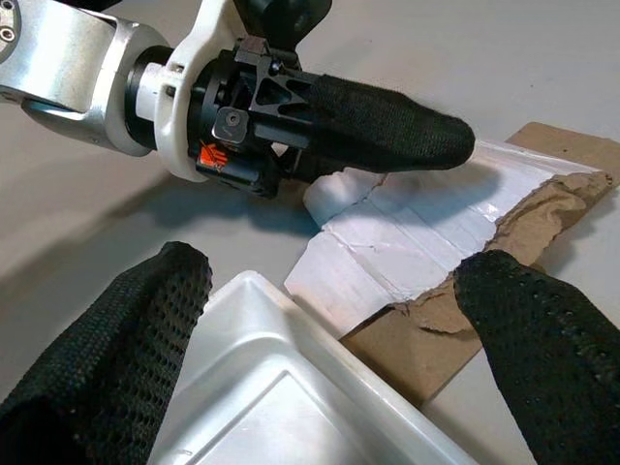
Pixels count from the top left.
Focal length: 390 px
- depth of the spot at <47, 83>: 0.173 m
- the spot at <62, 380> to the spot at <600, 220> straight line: 0.190 m
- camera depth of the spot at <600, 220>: 0.160 m
